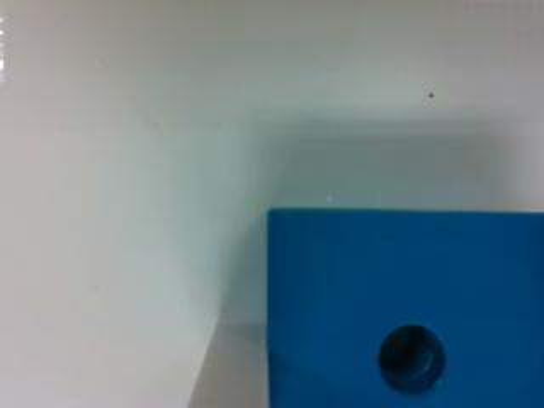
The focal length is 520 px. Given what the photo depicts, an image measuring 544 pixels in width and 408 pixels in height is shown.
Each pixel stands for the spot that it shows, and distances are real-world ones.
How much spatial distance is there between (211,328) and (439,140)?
0.284 feet

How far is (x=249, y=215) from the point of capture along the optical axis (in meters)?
0.152

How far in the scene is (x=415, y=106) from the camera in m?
0.153

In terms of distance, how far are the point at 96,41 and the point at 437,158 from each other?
0.341 ft

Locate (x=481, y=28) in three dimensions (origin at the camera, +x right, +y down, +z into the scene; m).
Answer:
(0.061, -0.051, 0.153)

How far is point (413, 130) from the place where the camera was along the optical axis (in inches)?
6.03

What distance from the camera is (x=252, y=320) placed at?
15.2 cm

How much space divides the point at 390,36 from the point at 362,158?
36mm

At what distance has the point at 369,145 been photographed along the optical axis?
0.501 feet

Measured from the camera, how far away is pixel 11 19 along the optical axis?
0.149 metres

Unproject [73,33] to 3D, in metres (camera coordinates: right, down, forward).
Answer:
(-0.057, -0.048, 0.149)

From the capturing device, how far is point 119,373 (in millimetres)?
152

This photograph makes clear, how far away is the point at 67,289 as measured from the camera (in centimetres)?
15.1

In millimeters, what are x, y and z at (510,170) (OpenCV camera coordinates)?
(70, -9, 154)

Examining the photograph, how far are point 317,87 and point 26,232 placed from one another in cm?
9.3

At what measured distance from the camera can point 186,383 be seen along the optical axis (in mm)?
153

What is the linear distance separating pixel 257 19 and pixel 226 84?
0.020 m

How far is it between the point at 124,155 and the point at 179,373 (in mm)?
65
